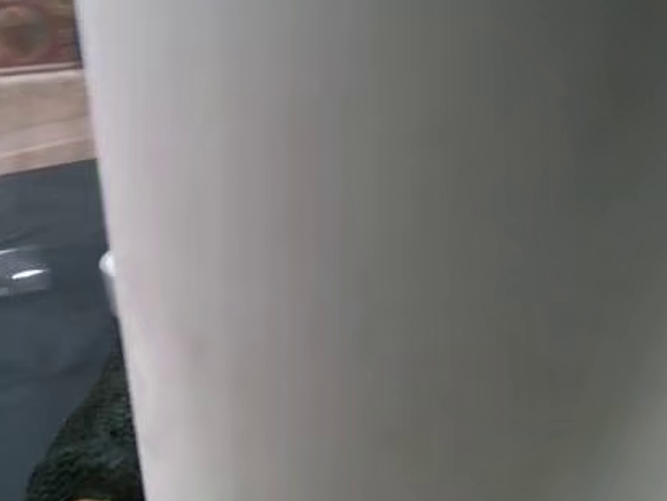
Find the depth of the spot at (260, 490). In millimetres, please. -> 60 millimetres
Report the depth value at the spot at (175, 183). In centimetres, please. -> 5.2 centimetres
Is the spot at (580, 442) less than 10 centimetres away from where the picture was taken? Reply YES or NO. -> YES
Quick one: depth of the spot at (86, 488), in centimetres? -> 6.2 centimetres
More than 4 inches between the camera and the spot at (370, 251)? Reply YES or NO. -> NO
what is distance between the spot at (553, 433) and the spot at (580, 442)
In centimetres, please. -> 0.3 centimetres
